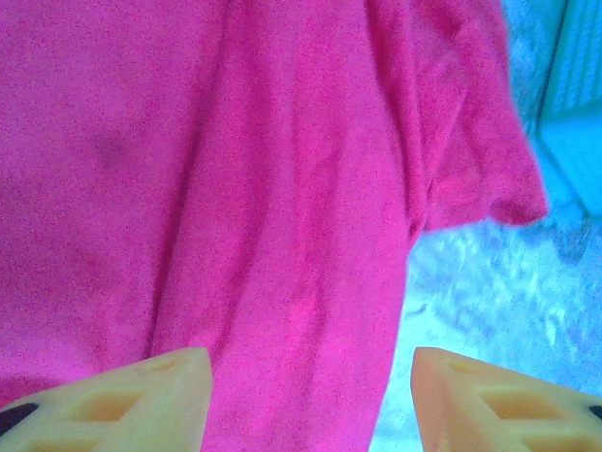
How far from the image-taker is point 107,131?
0.506ft

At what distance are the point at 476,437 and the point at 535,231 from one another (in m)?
0.393

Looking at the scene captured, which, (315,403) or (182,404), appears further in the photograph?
(315,403)

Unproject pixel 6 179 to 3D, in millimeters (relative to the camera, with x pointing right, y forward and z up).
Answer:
(-105, 135, 16)

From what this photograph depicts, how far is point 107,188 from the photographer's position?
15.3cm

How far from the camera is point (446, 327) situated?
0.290 metres

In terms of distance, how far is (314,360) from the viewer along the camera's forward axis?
193mm

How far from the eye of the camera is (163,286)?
16.5 centimetres

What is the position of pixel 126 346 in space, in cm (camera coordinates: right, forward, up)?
(-7.2, 15.7, -5.0)

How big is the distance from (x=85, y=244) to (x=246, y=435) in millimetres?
118

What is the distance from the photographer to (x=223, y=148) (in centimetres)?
17.8

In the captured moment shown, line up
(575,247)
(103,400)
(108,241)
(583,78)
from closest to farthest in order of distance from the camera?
(103,400) < (108,241) < (583,78) < (575,247)

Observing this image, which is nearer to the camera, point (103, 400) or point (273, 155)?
point (103, 400)

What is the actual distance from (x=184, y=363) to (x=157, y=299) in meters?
0.092

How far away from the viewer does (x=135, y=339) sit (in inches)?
6.25

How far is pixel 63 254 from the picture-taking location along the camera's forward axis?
14.4 centimetres

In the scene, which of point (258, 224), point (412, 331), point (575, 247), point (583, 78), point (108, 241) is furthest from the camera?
point (575, 247)

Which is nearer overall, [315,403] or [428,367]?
[428,367]

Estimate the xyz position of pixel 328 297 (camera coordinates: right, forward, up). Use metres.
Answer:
(0.014, 0.197, -0.037)

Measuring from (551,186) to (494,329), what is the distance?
0.188 meters

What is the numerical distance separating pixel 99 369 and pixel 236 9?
0.568ft

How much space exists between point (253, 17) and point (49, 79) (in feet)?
0.315

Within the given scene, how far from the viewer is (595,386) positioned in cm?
47.9
